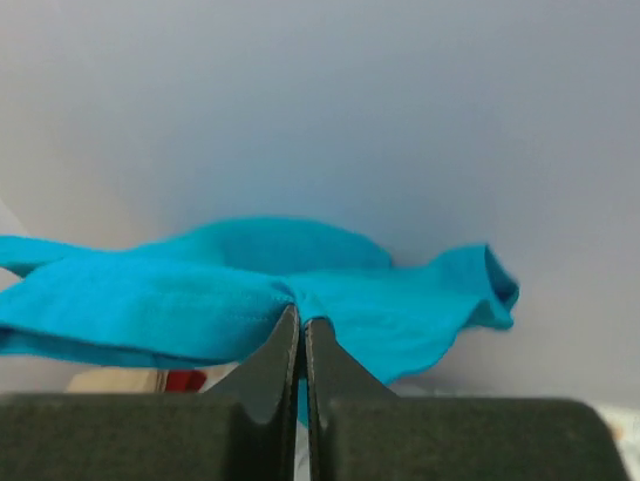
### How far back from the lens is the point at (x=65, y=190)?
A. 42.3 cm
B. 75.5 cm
B

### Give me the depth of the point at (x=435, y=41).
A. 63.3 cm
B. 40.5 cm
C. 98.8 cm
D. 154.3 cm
B

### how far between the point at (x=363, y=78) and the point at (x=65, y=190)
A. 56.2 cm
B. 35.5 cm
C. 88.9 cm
A

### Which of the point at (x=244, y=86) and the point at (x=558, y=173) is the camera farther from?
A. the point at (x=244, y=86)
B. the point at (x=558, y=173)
A

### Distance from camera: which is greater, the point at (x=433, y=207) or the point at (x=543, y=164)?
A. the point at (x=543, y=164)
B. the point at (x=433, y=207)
B

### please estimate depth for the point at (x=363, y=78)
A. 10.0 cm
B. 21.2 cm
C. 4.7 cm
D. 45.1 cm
D

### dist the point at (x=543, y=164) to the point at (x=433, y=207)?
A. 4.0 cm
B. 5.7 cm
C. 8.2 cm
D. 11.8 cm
D

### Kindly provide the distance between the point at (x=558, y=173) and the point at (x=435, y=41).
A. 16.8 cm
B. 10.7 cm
A

